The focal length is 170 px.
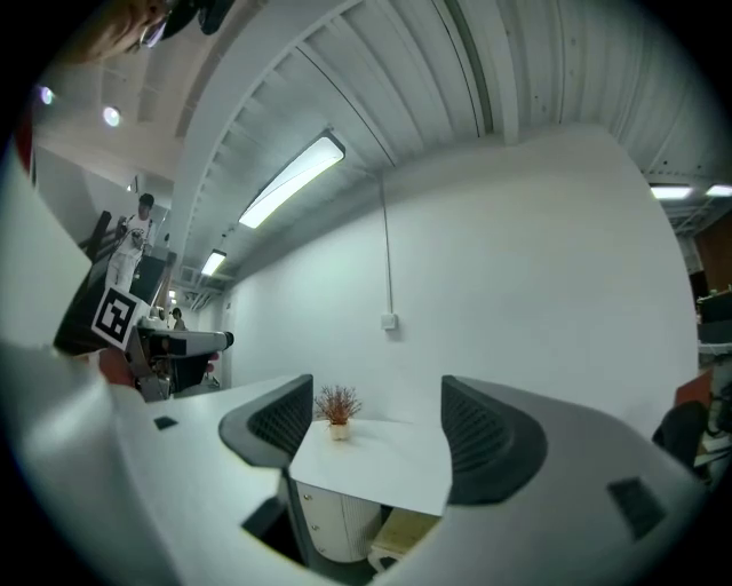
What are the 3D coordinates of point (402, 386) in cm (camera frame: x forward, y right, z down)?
(88.3, 16.7, 53.4)

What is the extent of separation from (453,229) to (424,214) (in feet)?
0.73

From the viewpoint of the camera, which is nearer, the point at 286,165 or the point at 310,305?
the point at 286,165

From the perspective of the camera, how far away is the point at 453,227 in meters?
0.91

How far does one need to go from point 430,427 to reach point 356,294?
3.017 feet

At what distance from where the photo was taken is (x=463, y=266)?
0.84m

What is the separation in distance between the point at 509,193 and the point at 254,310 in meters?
2.90

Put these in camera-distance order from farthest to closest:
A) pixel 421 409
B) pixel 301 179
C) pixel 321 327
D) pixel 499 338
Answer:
pixel 321 327 → pixel 301 179 → pixel 421 409 → pixel 499 338

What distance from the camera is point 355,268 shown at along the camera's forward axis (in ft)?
4.09

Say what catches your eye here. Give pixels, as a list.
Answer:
- table [383, 464]

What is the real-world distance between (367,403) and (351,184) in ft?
5.85

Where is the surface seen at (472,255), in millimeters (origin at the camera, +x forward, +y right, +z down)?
(826, 531, -184)

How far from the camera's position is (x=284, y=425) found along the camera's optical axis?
2.37 inches

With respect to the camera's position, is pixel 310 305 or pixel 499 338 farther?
pixel 310 305

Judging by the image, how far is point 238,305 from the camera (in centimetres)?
258.6

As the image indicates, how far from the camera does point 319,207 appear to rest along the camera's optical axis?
1.72 m

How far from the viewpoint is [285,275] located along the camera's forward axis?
1.80 meters

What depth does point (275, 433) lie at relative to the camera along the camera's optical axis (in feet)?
0.18
